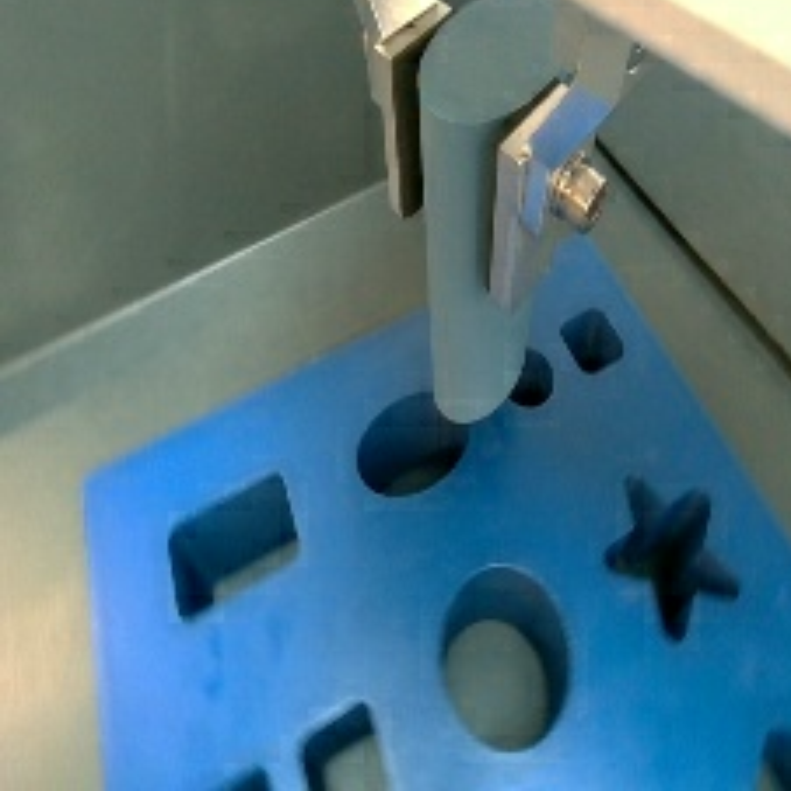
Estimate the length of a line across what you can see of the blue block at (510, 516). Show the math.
Physical span: about 25.2 cm
Opposite edges: (85, 516), (768, 516)
Span in the image = 768 - 85 = 683 px
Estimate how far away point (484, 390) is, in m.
0.183
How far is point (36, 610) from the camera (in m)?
0.233
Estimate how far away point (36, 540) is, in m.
0.247
